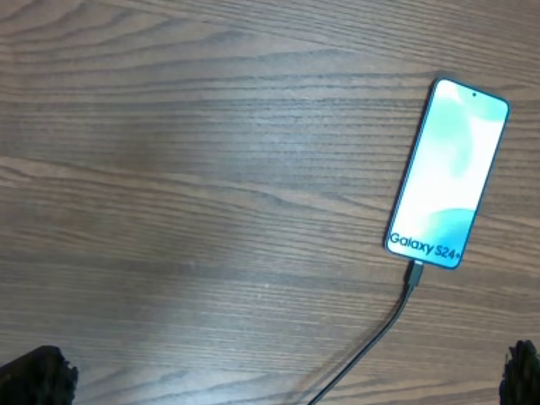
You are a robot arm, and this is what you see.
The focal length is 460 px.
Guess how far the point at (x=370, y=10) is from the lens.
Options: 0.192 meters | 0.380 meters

0.380 meters

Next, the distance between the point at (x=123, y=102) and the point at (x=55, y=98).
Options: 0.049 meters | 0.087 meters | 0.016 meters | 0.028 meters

0.049 meters

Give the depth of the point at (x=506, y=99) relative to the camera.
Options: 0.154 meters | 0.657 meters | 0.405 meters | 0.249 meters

0.405 meters

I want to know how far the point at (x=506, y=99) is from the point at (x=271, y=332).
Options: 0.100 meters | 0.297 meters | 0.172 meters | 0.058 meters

0.297 meters

